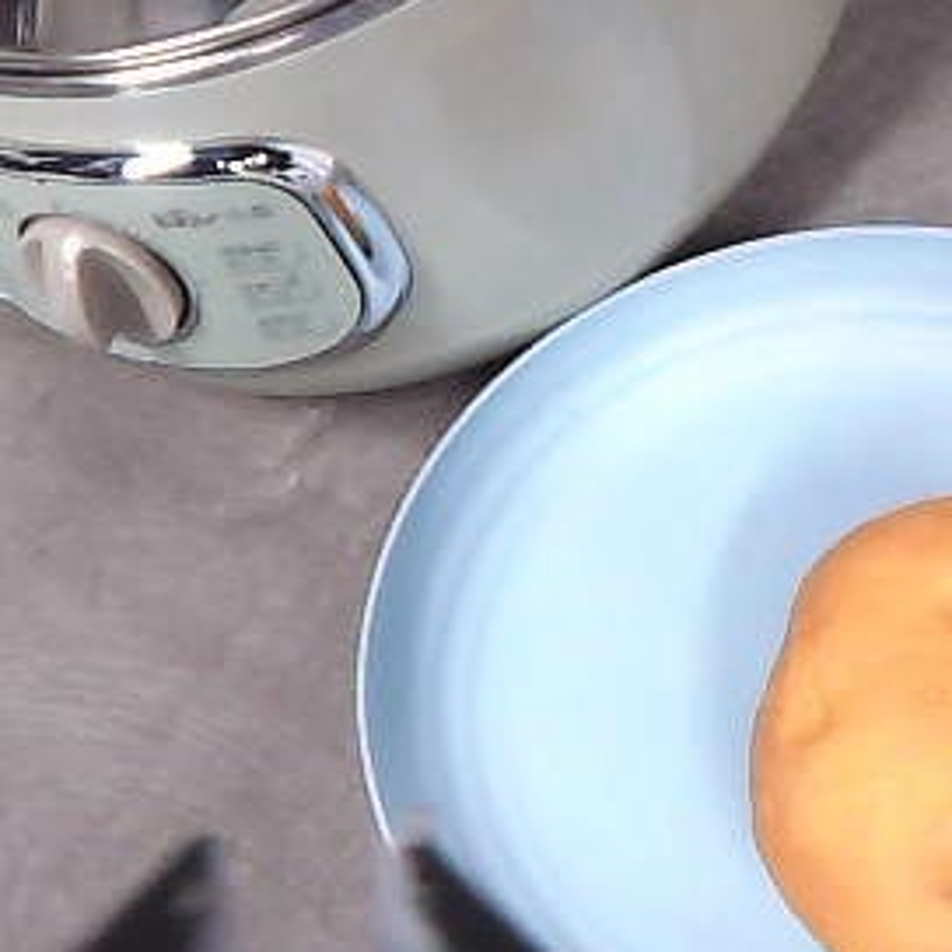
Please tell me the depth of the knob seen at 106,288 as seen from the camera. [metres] 0.342m.
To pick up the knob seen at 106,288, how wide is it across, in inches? Maybe 1.6in.
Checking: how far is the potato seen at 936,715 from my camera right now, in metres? 0.273m or so.
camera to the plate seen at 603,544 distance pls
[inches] It's about 14.5in away.
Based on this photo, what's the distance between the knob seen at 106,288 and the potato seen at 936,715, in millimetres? Roughly 188mm.
